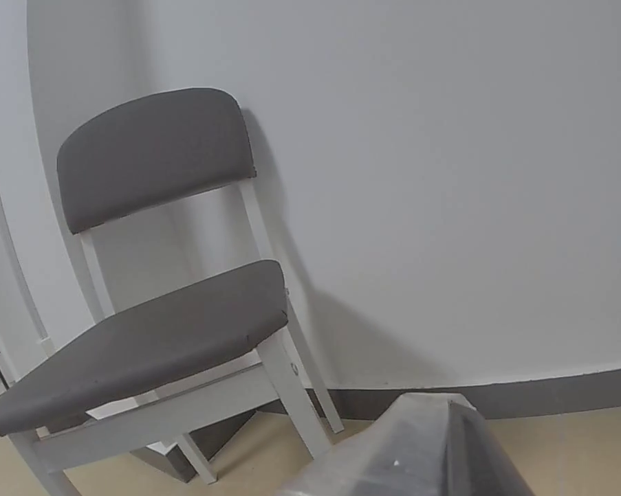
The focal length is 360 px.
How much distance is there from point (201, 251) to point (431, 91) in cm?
65.7

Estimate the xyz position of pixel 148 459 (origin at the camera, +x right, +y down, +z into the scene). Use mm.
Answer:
(-460, 547, 888)

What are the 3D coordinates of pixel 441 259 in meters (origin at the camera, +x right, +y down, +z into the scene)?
(0.218, 0.021, 0.572)

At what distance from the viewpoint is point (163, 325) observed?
1.448ft

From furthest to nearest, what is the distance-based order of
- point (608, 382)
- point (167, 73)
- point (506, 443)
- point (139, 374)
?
point (167, 73) > point (506, 443) > point (608, 382) > point (139, 374)

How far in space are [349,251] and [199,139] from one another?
349mm

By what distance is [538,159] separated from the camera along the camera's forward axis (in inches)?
17.11

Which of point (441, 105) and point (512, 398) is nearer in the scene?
point (441, 105)

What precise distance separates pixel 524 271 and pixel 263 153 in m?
0.54

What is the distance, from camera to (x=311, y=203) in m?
0.69

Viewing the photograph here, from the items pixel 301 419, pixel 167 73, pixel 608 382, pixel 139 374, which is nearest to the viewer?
pixel 139 374

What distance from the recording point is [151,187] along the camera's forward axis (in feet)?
2.18

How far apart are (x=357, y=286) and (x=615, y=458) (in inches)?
21.78

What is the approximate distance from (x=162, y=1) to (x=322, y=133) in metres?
0.58

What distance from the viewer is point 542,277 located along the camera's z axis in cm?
48.2

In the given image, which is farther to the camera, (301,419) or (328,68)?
(328,68)

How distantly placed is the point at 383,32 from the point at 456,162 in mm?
244

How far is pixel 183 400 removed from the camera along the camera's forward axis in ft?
1.21

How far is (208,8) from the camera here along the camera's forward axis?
27.47 inches

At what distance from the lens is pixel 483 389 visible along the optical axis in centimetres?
60.1

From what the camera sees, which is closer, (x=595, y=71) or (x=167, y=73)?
(x=595, y=71)

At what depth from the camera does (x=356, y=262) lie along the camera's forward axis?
0.67 m

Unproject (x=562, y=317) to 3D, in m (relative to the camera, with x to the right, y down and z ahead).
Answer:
(0.403, 0.124, 0.481)
